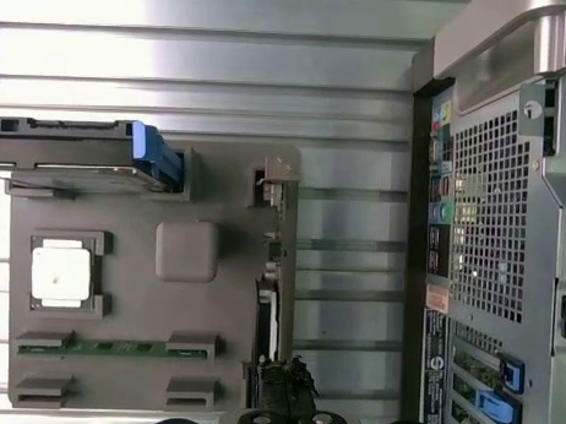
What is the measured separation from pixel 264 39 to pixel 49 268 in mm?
237

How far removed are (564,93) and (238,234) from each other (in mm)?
228

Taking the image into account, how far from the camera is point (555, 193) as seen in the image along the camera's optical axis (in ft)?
0.742

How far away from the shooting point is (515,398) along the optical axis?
0.246 m

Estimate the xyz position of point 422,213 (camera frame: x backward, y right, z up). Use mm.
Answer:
(-370, 105, -2)

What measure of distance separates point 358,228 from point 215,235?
0.178m

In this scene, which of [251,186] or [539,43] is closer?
[539,43]

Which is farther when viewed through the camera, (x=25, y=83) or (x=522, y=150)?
(x=25, y=83)

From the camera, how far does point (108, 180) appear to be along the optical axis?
0.873 feet

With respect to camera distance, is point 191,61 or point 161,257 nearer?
point 161,257

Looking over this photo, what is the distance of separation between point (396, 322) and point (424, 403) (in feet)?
0.211

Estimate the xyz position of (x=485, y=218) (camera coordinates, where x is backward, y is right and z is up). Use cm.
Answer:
(-28.7, 11.8, -0.4)

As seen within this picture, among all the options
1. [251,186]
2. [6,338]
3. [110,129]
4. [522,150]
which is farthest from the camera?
[6,338]

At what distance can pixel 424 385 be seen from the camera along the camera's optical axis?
1.207ft

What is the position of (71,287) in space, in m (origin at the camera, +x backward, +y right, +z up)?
(-0.343, -0.155, -0.055)

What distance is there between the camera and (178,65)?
0.376 meters

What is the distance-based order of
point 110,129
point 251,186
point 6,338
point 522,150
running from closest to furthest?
point 110,129
point 522,150
point 251,186
point 6,338

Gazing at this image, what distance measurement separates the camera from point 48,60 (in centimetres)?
36.9

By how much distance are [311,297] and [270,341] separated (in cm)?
9.1

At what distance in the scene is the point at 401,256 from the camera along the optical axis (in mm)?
385

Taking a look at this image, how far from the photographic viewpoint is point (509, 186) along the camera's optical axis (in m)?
0.263

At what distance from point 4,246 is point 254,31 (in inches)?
10.08

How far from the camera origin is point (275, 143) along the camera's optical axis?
0.377 meters
